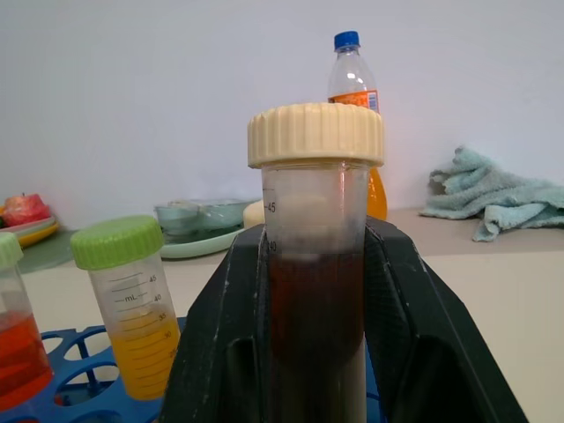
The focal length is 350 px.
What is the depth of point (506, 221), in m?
0.38
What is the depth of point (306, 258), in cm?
7.8
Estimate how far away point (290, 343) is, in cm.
8.1
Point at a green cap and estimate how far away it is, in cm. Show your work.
Location: (115, 242)
Edges: (73, 253), (160, 231)
Apparent span = √((160 - 73)² + (253 - 231)²) = 90 px
Actual span ≈ 3.4 cm
Depth = focal length · actual span / apparent span = 350 · 3.4 / 90 = 13.2 cm
